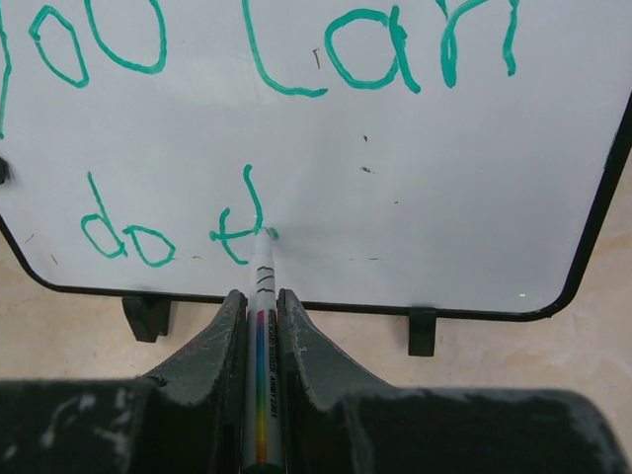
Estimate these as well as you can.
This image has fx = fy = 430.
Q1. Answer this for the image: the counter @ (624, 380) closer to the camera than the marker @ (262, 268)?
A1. No

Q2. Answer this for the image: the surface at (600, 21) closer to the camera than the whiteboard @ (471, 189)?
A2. Yes

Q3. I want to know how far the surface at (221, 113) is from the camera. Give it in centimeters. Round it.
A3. It's roughly 17 cm from the lens.

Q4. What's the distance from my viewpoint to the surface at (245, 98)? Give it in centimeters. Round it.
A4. That's 17 cm.

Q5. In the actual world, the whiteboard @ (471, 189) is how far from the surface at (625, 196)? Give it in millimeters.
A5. Best guess: 145 mm.

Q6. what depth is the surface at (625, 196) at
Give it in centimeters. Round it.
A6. That's 26 cm.

